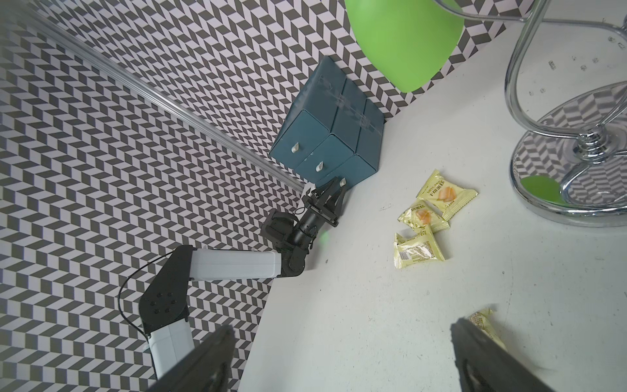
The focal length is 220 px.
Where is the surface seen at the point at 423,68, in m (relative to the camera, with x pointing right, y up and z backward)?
(0.100, 0.131, -0.226)

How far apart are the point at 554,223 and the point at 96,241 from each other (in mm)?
959

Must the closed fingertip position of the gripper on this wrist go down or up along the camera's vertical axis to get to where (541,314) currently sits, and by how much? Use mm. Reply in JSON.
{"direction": "down", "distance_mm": 45}

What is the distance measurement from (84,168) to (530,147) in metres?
1.009

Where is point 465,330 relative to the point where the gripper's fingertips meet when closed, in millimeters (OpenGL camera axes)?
(49, 5, 9)

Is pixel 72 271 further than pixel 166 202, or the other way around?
pixel 166 202

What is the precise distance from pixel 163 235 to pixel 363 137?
2.275 feet

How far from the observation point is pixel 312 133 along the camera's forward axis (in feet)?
1.582

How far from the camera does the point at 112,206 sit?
0.649 m

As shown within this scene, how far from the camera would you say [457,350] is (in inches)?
3.50

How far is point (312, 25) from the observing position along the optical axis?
1.639 ft

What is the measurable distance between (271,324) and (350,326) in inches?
13.31

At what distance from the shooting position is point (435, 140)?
1.386ft

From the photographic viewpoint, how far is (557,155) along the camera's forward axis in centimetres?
22.9

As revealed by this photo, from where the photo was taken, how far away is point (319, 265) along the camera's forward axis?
1.785ft

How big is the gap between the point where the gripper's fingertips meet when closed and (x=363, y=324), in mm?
301

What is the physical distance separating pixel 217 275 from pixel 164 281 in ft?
0.301

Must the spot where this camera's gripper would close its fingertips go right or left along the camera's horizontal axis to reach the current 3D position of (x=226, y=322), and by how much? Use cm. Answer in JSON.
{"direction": "left", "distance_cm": 4.5}

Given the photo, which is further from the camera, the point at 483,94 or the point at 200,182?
the point at 200,182

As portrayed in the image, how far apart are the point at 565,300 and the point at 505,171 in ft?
0.505

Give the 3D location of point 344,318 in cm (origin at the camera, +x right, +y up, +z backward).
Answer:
(3.3, -19.4, -39.8)

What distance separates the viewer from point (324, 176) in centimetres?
59.1

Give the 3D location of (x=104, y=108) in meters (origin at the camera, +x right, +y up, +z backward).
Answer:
(-0.705, 0.283, -0.696)

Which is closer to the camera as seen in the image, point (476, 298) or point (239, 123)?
point (476, 298)

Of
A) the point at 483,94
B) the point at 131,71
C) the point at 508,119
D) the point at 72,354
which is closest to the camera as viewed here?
the point at 508,119

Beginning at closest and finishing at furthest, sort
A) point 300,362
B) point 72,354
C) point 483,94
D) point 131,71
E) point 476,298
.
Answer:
point 476,298, point 483,94, point 300,362, point 72,354, point 131,71

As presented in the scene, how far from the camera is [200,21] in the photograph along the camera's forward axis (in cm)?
54.7
